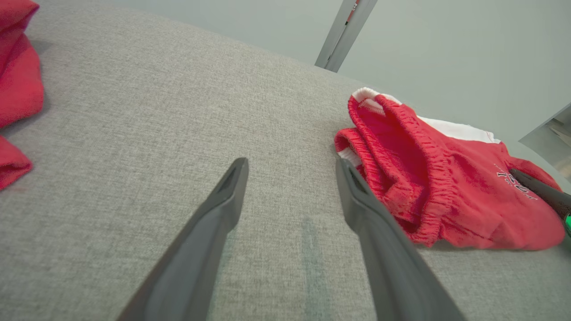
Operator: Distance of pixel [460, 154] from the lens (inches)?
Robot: Around 6.5 in.
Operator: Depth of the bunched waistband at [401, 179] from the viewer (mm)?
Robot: Around 138 mm.
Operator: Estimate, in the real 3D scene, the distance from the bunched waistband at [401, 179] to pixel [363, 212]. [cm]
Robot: Around 7.7 cm.
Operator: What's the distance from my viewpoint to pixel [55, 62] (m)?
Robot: Around 0.150 m.
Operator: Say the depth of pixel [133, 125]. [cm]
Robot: Around 13.6 cm.
